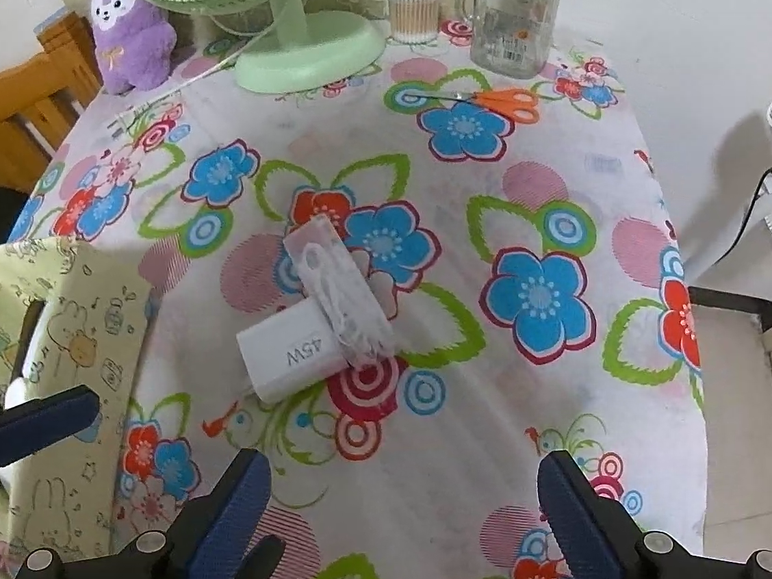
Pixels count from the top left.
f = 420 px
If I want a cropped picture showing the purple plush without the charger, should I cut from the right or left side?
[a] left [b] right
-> b
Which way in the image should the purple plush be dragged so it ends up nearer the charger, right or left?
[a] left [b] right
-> b
